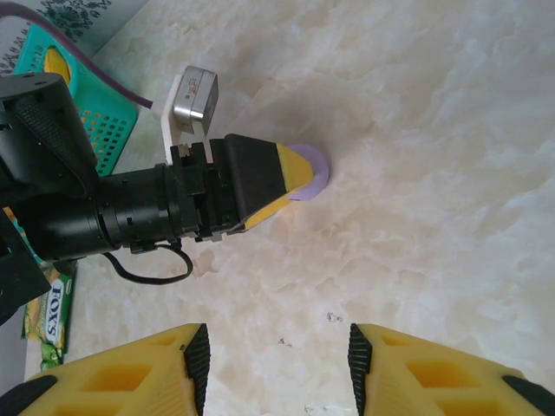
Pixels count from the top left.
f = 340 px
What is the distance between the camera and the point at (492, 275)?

20.8 centimeters

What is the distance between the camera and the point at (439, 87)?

24.3 centimeters

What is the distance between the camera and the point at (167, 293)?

40.2 centimeters

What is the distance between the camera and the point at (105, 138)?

48.1 centimeters

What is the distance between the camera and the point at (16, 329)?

68.0 centimeters

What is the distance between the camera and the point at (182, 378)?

7.2 centimeters

